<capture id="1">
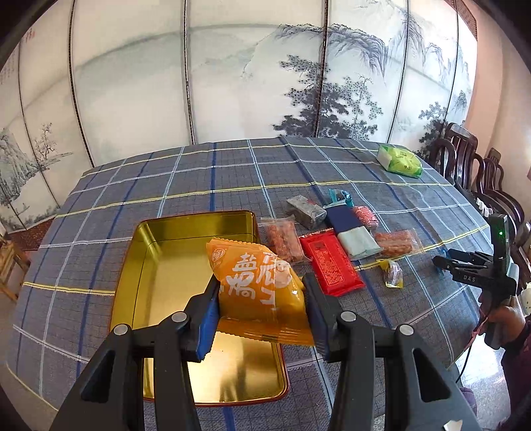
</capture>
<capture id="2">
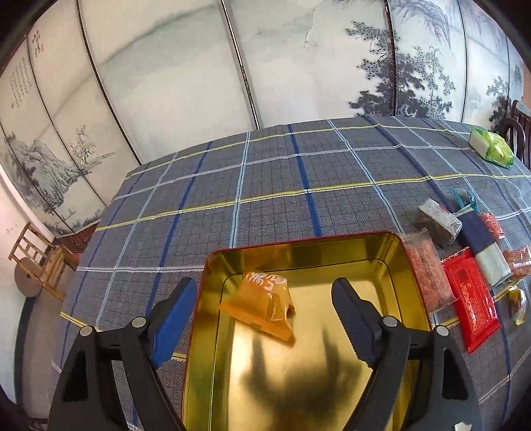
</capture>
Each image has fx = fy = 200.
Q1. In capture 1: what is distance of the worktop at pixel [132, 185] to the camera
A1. Approximately 429mm.

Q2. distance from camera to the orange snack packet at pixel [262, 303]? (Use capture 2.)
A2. Approximately 156mm.

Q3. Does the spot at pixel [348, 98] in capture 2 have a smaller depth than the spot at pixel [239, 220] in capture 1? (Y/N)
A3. N.

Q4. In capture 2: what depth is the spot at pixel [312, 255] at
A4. Approximately 186mm.

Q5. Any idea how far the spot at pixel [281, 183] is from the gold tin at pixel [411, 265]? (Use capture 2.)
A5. Approximately 225mm.

